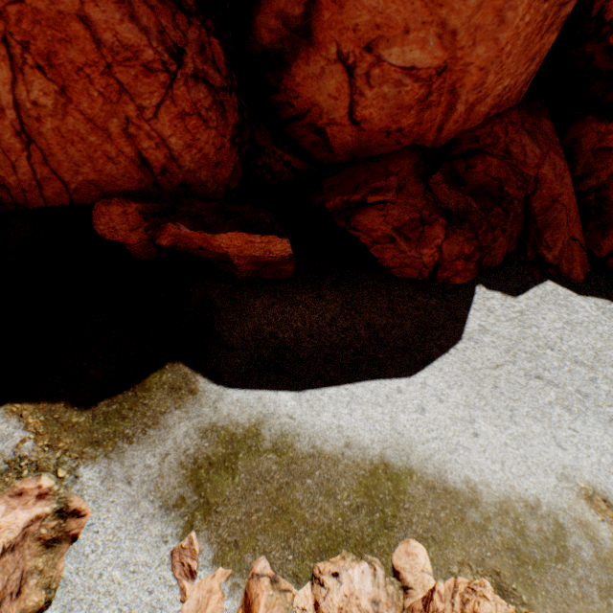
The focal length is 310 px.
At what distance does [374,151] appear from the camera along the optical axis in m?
14.0

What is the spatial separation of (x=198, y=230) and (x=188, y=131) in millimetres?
4828

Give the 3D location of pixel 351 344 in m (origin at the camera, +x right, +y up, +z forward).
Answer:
(1.47, -1.23, 9.93)

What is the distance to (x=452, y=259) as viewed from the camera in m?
11.3

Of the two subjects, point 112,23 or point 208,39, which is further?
point 208,39

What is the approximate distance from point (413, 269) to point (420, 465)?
654 centimetres

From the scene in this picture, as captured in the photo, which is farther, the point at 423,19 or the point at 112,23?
the point at 423,19

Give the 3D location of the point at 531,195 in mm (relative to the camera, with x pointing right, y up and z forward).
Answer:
(9424, 4641, 12859)

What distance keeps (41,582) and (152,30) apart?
553 inches

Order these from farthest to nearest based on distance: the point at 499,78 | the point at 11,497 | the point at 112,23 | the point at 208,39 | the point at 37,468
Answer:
the point at 499,78 > the point at 208,39 > the point at 112,23 > the point at 37,468 > the point at 11,497

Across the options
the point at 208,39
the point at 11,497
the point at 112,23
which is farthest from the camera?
the point at 208,39

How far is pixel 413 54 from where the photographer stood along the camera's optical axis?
11461 millimetres

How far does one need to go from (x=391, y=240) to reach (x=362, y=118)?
5.83 metres

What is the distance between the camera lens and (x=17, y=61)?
28.9 feet

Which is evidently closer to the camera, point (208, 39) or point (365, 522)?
point (365, 522)

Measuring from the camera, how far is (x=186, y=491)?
23.0ft

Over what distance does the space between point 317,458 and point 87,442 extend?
5.45 m

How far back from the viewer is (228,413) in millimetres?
8016

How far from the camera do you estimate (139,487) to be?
6953 mm

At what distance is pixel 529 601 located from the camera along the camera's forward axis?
6.17 metres

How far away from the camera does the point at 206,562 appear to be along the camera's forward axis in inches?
253

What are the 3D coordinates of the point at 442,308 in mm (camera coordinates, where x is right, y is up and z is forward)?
(4840, -86, 10945)

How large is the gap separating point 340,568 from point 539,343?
977 centimetres
